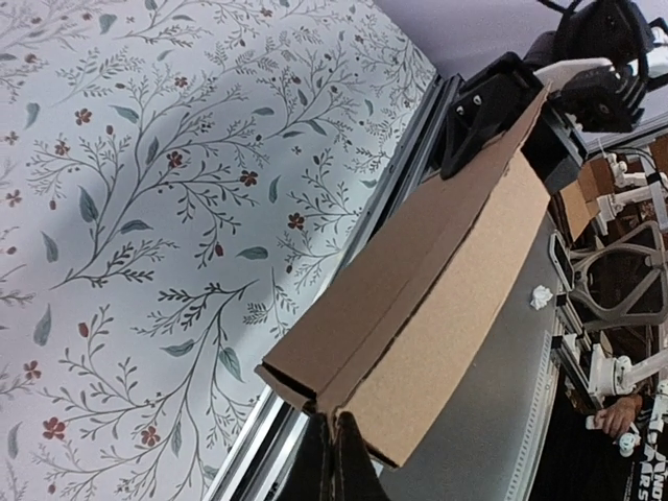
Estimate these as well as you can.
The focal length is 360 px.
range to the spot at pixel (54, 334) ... 20.3 centimeters
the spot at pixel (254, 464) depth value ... 26.6 centimeters
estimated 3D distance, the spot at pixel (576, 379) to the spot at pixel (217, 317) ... 86.3 centimeters
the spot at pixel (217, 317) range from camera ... 28.3 centimeters
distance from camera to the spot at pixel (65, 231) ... 22.4 centimeters
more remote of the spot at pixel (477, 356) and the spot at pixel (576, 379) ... the spot at pixel (576, 379)
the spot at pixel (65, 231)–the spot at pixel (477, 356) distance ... 51.9 centimeters
